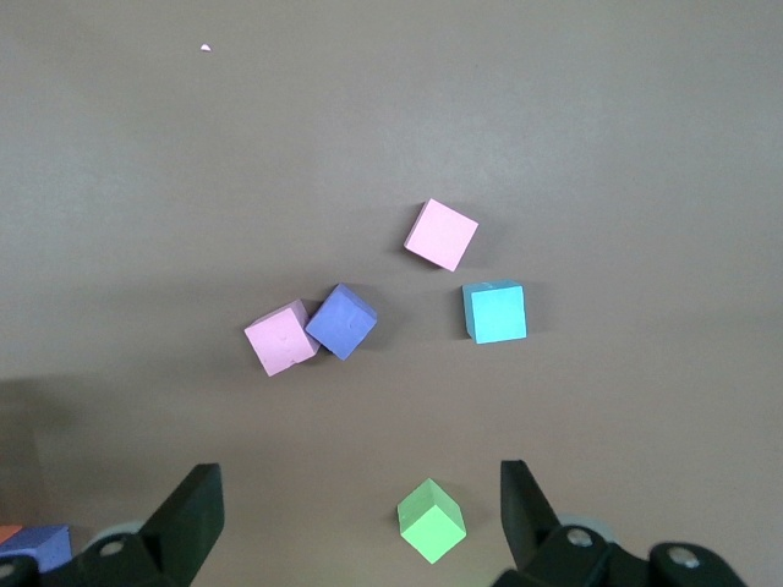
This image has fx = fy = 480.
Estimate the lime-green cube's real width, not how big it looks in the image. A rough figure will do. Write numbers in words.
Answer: eighty-two millimetres
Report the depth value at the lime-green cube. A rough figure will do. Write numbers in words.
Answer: five hundred eighty-two millimetres
